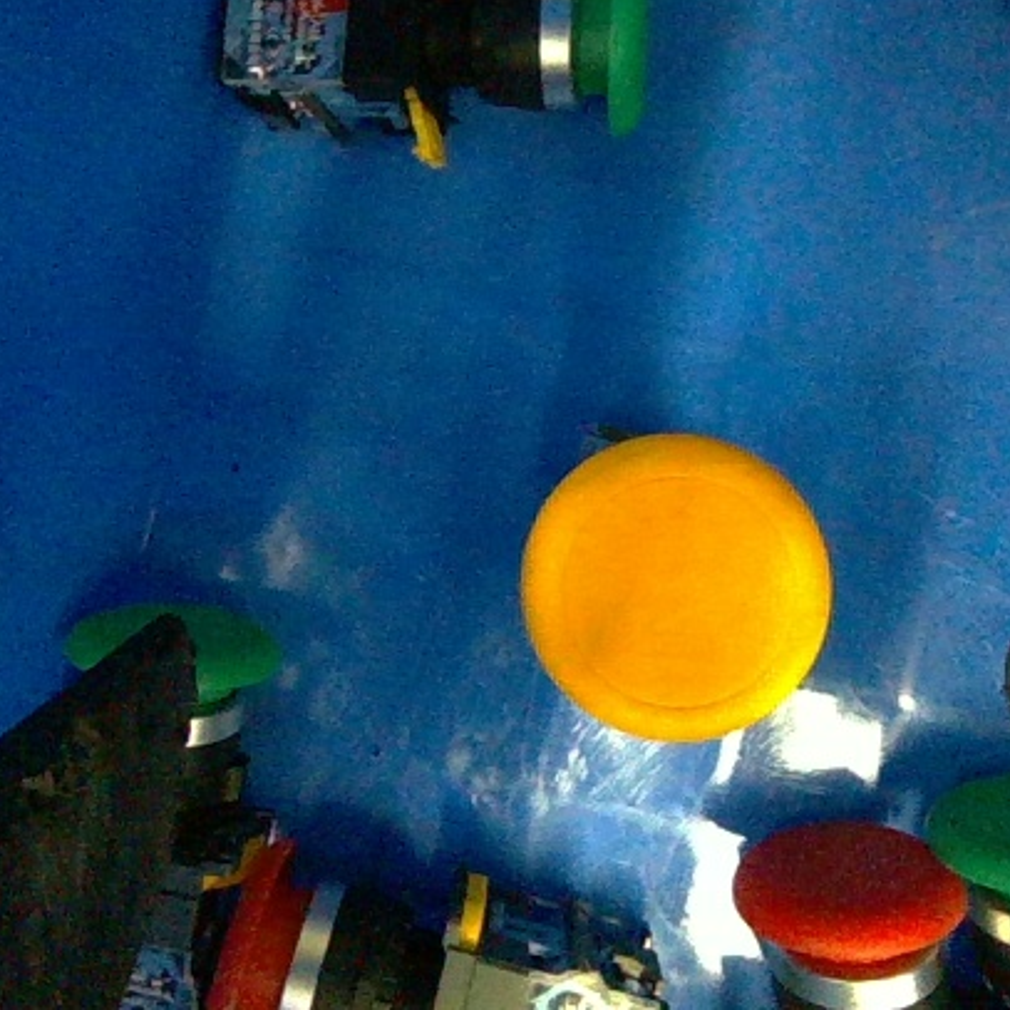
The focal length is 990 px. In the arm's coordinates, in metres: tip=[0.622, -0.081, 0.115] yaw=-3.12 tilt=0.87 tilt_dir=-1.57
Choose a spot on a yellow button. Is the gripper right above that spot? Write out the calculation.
Yellow button: at (673, 589)
Going straight down, the gripper lands at: (566, 653)
Offset right in the image ≈ 0.012 m
Offset up in the image ≈ 0.007 m
Image right, in the arm's axes = (cos(yaw), sin(yaw)) = (cos(-3.12), sin(-3.12)) = (-1.000, -0.022)
Image up, in the arm's axes = (-sin(yaw), cos(yaw)) = (0.022, -1.000)
Move = offset right × image right + offset up × image up = 0.012 × (-1.000, -0.022) + 0.007 × (0.022, -1.000) = (-0.012, -0.007) m
New position = tip + move = (0.622, -0.081) + (-0.012, -0.007) = (0.610, -0.088) m
Length of the move = √((-0.012)² + (-0.007)²) = 0.014 m
Lined up (within 0.02 m)? 0.014 < 0.02, so yes
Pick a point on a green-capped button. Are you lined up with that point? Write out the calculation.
Green-capped button: at (450, 21)
Going straight down, the gripper lands at: (566, 653)
Offset right in the image ≈ -0.017 m
Offset up in the image ≈ 0.103 m
Image right, in the arm's axes = (cos(yaw), sin(yaw)) = (cos(-3.12), sin(-3.12)) = (-1.000, -0.022)
Image up, in the arm's axes = (-sin(yaw), cos(yaw)) = (0.022, -1.000)
Move = offset right × image right + offset up × image up = -0.017 × (-1.000, -0.022) + 0.103 × (0.022, -1.000) = (0.019, -0.103) m
New position = tip + move = (0.622, -0.081) + (0.019, -0.103) = (0.641, -0.184) m
Length of the move = √(0.019² + (-0.103)²) = 0.105 m
Lined up (within 0.02 m)? 0.105 ≥ 0.02, so no
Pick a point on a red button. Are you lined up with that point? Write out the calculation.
Red button: at (852, 892)
Going straight down, the gripper lands at: (566, 653)
Offset right in the image ≈ 0.051 m
Offset up in the image ≈ -0.031 m
Image right, in the arm's axes = (cos(yaw), sin(yaw)) = (cos(-3.12), sin(-3.12)) = (-1.000, -0.022)
Image up, in the arm's axes = (-sin(yaw), cos(yaw)) = (0.022, -1.000)
Move = offset right × image right + offset up × image up = 0.051 × (-1.000, -0.022) + (-0.031) × (0.022, -1.000) = (-0.052, 0.030) m
New position = tip + move = (0.622, -0.081) + (-0.052, 0.030) = (0.570, -0.051) m
Length of the move = √((-0.052)² + 0.030²) = 0.060 m
Lined up (within 0.02 m)? 0.060 ≥ 0.02, so no
